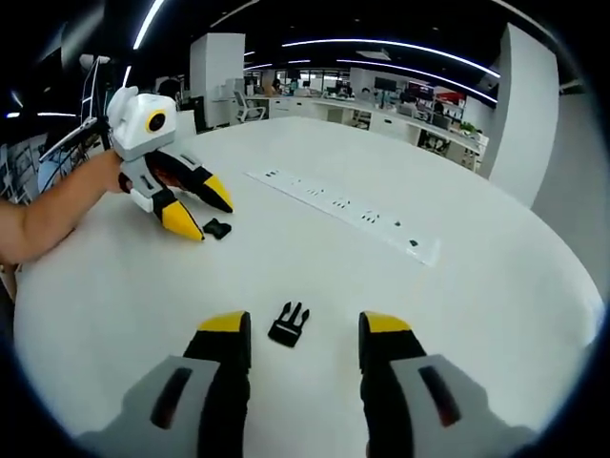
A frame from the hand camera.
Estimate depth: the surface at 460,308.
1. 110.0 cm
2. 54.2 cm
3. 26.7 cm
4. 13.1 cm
4
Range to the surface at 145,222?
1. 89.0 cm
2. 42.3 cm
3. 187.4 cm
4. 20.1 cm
4
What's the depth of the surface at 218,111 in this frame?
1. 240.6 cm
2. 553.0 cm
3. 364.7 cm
3
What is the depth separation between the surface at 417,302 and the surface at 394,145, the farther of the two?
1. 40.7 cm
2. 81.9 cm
1
